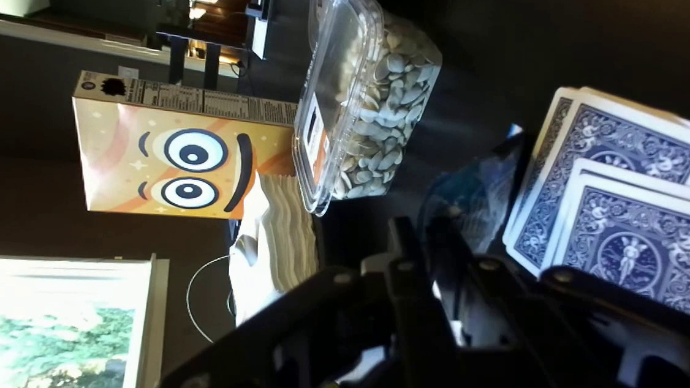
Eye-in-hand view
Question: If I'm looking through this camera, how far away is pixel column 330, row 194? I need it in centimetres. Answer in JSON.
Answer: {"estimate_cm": 39.1}

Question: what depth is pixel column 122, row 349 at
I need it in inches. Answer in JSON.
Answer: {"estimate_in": 74.6}

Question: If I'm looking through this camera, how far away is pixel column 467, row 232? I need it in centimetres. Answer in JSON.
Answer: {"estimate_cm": 17.7}

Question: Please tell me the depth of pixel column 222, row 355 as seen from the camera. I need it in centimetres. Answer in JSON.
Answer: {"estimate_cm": 9.2}

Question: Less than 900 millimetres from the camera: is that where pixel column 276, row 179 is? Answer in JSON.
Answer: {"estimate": true}

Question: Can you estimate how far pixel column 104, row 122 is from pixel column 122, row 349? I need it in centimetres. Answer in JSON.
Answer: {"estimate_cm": 173.7}

